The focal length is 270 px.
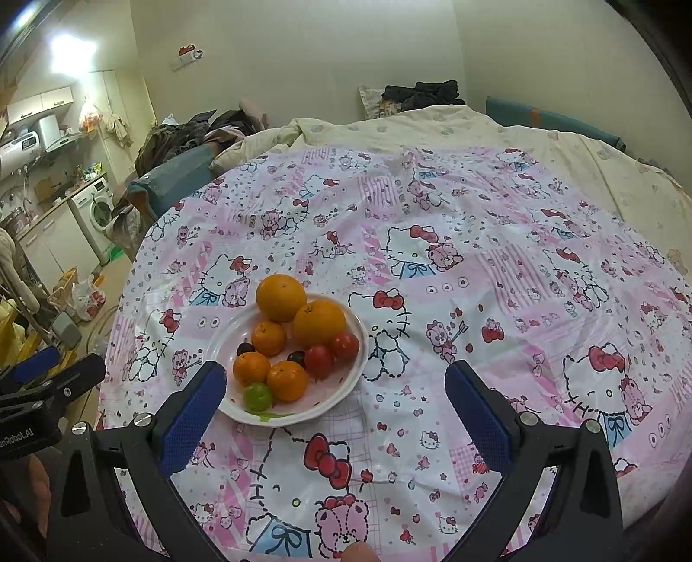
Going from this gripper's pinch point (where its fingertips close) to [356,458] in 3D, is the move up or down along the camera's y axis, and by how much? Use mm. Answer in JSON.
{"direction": "down", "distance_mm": 117}

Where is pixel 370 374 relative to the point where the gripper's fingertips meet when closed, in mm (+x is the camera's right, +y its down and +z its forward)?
(36, 54, 139)

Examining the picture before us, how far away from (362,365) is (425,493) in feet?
0.463

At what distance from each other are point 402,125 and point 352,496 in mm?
1356

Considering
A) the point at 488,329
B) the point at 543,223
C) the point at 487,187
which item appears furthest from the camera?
the point at 487,187

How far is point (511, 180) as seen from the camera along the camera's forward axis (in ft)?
1.754

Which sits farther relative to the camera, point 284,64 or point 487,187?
point 284,64

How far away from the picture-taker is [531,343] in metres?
0.239

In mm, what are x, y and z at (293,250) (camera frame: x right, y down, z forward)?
(-72, -63, 453)

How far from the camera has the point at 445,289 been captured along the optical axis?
328mm

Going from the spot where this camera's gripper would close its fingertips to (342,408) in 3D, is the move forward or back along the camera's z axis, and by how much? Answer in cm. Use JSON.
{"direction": "forward", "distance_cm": 11.6}

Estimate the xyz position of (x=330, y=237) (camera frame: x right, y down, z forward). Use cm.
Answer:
(-0.9, -8.5, 44.6)

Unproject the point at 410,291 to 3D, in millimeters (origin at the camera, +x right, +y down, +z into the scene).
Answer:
(97, 4, 339)

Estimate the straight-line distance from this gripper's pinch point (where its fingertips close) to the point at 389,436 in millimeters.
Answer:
136

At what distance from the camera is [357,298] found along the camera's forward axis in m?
0.355

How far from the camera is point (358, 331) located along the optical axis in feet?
0.999

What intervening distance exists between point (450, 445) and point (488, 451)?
0.525 feet

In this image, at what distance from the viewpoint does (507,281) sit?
30.3 cm

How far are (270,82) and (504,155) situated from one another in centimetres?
135.5

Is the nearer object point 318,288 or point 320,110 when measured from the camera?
point 318,288

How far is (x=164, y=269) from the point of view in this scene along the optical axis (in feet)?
1.493

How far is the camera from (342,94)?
1307 millimetres

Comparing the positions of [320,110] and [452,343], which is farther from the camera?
[320,110]

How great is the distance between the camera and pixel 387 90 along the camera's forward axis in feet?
4.062

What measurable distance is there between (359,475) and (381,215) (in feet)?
1.451

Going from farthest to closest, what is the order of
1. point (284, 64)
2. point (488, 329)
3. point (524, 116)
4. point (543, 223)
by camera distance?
point (284, 64)
point (524, 116)
point (543, 223)
point (488, 329)

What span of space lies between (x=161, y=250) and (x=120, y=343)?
21.7 centimetres
